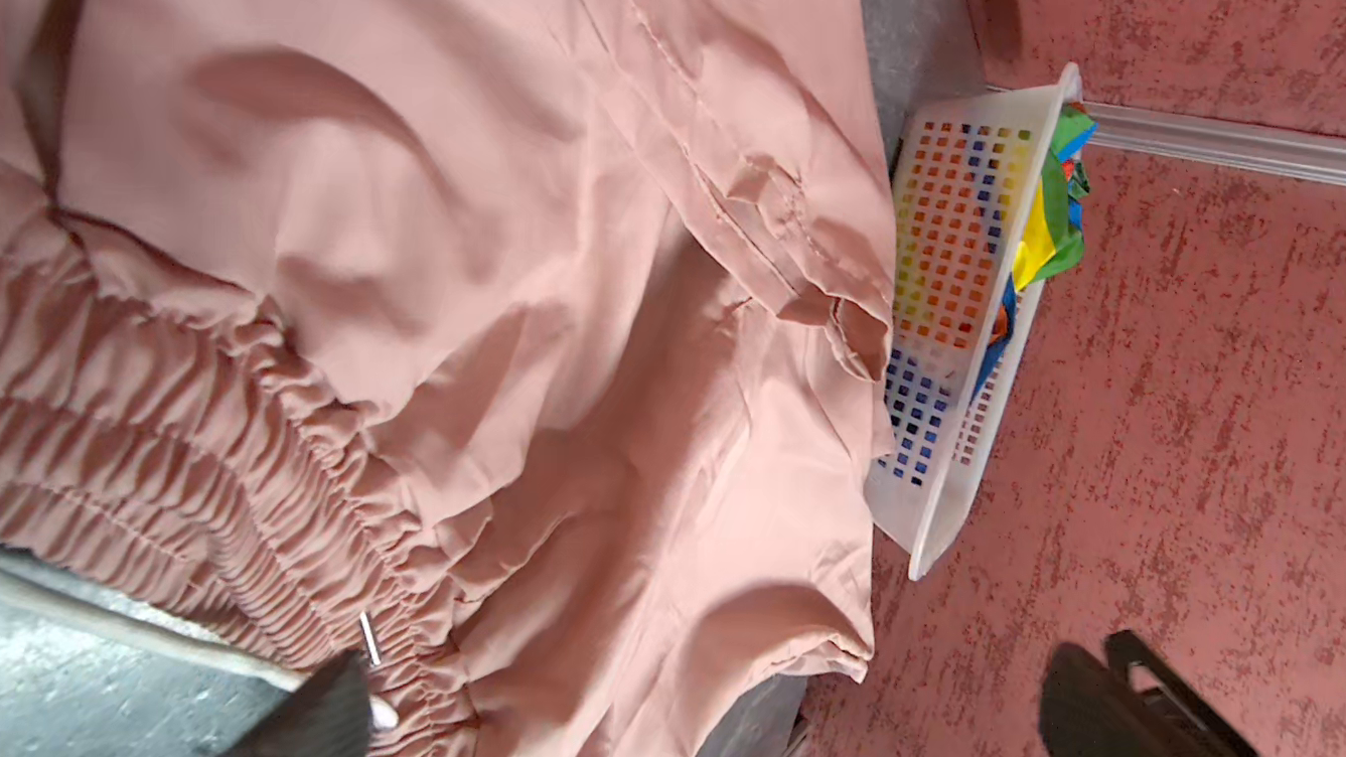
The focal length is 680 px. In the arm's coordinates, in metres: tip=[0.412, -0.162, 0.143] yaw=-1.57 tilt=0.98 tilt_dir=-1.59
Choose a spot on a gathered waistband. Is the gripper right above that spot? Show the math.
Gathered waistband: pixel (166, 433)
Where the gripper would land: (274, 409)
Gap right in the image ≈ -0.019 m
Gap up in the image ≈ 0.006 m (measured parallel to the ground, though from here the point appears below the landing spot)
Image right, in the arm's axes = (cos(yaw), sin(yaw)) = (cos(-1.57), sin(-1.57)) = (0.001, -1.000)
Image up, in the arm's axes = (-sin(yaw), cos(yaw)) = (1.000, 0.001)
Move = gap right * image right + gap up * image up = -0.019 * (0.001, -1.000) + 0.006 * (1.000, 0.001) = (0.006, 0.019) m
Target = tip + move = (0.412, -0.162) + (0.006, 0.019) = (0.418, -0.143) m
Distance to move = sqrt(0.006^2 + 0.019^2) = 0.01992 m
Lined up (within 0.02 m)? 0.01992 < 0.02, so yes
